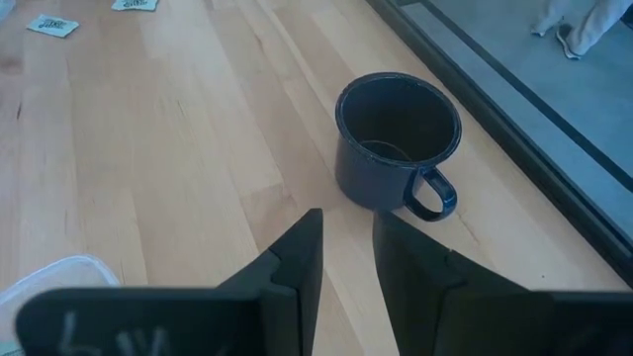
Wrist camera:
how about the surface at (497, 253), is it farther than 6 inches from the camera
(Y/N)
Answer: Y
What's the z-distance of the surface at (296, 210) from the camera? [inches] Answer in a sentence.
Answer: The surface at (296, 210) has a depth from the camera of 12.2 inches.
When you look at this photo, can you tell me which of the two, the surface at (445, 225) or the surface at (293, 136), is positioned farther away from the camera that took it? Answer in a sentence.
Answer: For the surface at (445, 225) versus the surface at (293, 136), the deeper object is the surface at (293, 136).
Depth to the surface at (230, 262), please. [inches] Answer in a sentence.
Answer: The depth of the surface at (230, 262) is 11.0 inches.
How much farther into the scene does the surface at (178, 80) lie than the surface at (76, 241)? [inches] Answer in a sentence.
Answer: Relative to the surface at (76, 241), the surface at (178, 80) is further back by 4.4 inches.
